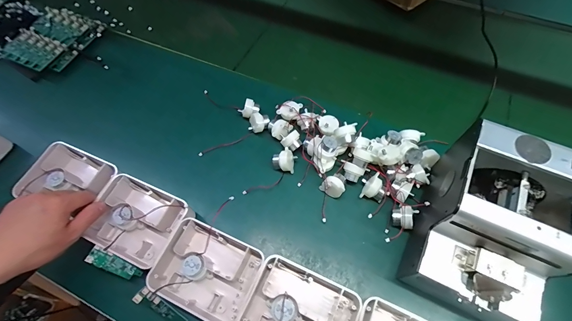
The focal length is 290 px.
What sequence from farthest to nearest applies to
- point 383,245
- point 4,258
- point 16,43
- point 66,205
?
1. point 16,43
2. point 383,245
3. point 66,205
4. point 4,258

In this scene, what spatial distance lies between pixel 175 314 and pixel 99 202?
0.185 metres

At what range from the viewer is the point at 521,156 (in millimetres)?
310

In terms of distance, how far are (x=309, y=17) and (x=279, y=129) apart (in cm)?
39.7

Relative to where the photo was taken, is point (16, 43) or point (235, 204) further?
point (16, 43)

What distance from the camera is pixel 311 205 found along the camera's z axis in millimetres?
439

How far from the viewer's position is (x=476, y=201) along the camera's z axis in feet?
0.958

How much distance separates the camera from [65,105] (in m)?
0.734

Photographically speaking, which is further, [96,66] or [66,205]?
[96,66]

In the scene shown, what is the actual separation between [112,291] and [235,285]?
0.533 feet

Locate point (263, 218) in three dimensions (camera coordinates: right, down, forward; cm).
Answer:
(-3.4, 8.8, 44.6)

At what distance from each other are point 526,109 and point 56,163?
0.802 m

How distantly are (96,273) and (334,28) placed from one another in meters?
0.715

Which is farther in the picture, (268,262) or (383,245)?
(383,245)

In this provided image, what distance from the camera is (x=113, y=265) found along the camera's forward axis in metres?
0.389

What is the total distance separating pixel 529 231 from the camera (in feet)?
0.908

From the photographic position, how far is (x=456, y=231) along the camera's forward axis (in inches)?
13.20

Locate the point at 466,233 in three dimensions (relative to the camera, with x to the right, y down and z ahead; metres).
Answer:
(0.204, 0.082, 0.333)

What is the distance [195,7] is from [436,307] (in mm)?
691

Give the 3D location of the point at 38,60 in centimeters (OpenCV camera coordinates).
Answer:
(-46.5, -18.9, 55.3)

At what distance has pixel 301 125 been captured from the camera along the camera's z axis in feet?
1.599

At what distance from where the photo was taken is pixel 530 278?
0.316 m

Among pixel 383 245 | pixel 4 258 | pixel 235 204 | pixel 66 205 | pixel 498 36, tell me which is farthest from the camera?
pixel 498 36
